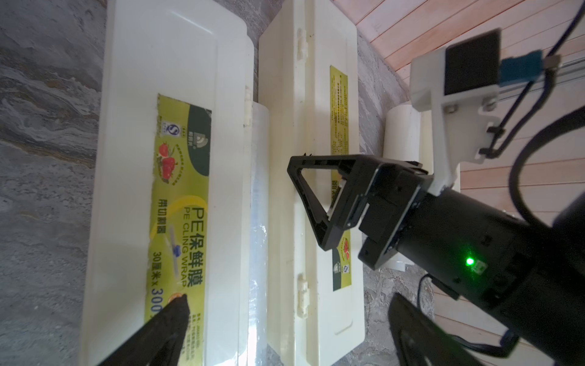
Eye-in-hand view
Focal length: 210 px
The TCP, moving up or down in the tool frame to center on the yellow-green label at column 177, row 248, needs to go 0.9 centimetres up.
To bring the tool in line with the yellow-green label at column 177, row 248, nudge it left.
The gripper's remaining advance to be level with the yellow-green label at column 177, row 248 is 2.5 centimetres.
